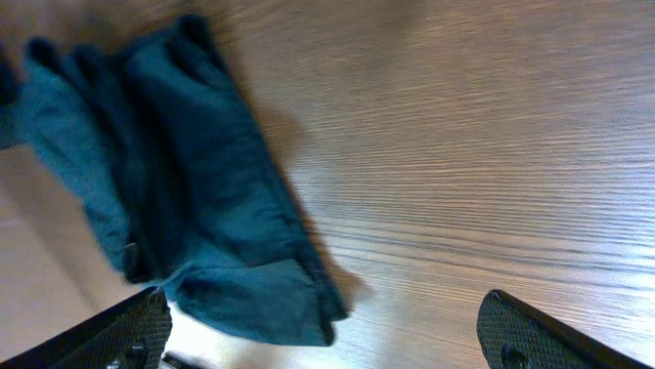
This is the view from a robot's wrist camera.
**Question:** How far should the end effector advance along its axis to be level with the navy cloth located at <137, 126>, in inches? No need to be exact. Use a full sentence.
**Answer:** Moving straight along its axis, the tool tip reaches the level of the navy cloth located at <137, 126> after 7 inches.

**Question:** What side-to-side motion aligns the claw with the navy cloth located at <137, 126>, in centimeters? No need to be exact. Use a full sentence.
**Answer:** The sideways correction needed to align the end effector with the navy cloth located at <137, 126> is 15 centimeters left.

